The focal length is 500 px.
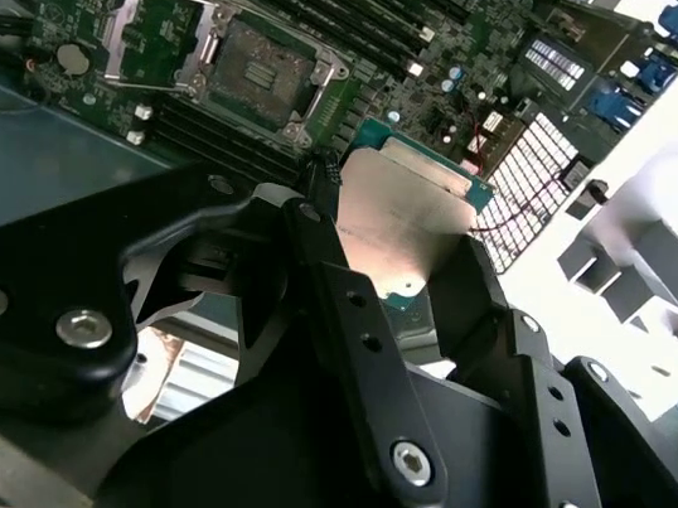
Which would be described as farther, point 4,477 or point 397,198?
point 397,198

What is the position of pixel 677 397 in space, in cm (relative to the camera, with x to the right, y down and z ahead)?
(36.2, 15.4, 51.6)

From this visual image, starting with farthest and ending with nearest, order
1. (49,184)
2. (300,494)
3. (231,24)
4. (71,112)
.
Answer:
1. (71,112)
2. (231,24)
3. (49,184)
4. (300,494)

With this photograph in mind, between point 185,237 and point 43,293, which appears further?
point 185,237

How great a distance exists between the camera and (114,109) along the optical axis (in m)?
0.357

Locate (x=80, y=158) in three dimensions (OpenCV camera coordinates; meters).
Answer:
(-0.169, -0.063, 0.330)

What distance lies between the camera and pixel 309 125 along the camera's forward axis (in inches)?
13.99

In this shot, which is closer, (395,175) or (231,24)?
(395,175)

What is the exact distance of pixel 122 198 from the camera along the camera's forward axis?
0.092 meters

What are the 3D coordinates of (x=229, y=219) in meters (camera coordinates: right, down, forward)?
(-0.023, -0.007, 0.105)

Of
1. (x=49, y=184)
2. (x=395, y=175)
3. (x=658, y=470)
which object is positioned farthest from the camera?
(x=49, y=184)

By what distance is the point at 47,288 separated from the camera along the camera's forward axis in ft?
0.227

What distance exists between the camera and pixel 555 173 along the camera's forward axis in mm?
251

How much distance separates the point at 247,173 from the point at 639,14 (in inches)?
11.20

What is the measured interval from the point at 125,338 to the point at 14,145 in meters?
0.301

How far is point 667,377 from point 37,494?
0.588 metres

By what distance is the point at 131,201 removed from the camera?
0.092 m

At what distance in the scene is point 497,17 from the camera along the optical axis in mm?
310

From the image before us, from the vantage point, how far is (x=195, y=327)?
0.264 metres

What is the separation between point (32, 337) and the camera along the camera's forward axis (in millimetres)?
62

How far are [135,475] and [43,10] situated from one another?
14.35 inches

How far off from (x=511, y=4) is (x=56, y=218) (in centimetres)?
31.1

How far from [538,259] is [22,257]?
0.209 metres
